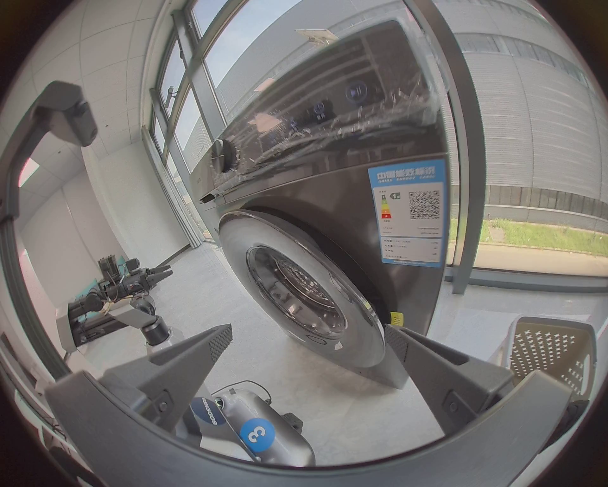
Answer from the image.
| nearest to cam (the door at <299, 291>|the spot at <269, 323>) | the door at <299, 291> |
